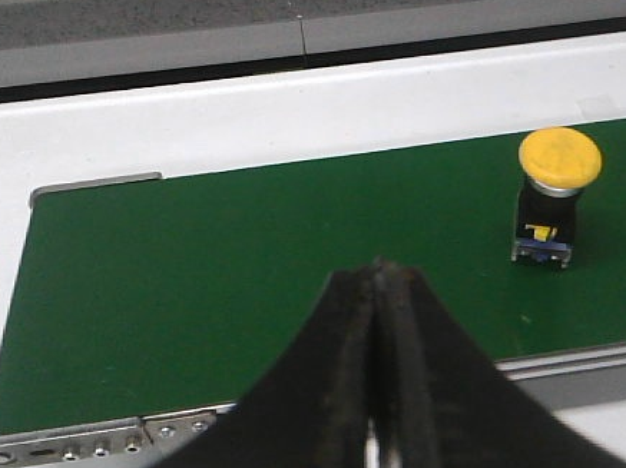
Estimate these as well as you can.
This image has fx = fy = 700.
i wonder if the yellow button is wider than 8.6cm

No

The yellow button — depth? Roughly is fine.

~33cm

